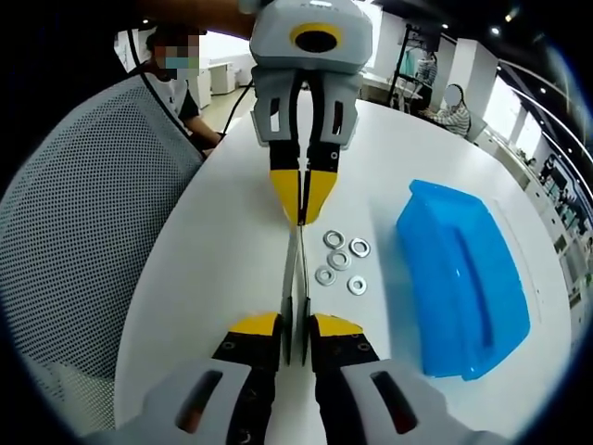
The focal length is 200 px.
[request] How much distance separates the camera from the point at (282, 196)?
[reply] 14.7 cm
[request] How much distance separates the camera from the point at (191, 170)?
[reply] 22.3 cm
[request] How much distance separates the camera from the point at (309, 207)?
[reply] 15.2 cm
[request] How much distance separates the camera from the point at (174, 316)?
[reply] 11.2 cm
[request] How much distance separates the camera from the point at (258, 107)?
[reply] 12.1 cm
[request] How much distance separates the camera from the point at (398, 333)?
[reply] 11.8 cm
